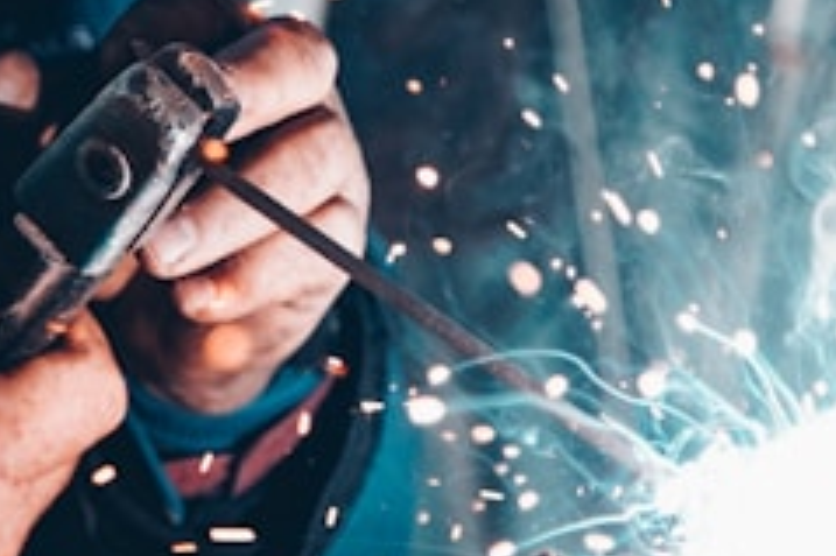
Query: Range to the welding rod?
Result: 25.1 inches
